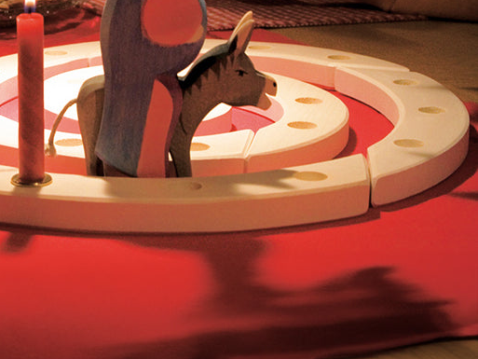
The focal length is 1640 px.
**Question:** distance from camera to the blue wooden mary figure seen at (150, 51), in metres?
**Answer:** 0.863 m

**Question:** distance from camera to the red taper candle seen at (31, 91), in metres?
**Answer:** 0.859 m

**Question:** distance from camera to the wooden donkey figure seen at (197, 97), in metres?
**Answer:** 0.882 m

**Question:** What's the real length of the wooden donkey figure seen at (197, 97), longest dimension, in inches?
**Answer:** 4.7 in

